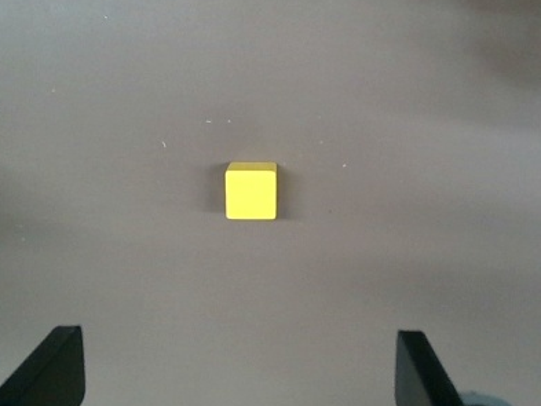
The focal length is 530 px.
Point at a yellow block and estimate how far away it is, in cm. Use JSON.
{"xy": [251, 182], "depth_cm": 52.1}
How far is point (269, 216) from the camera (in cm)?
52.6
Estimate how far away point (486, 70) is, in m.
0.55
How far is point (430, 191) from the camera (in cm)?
57.3
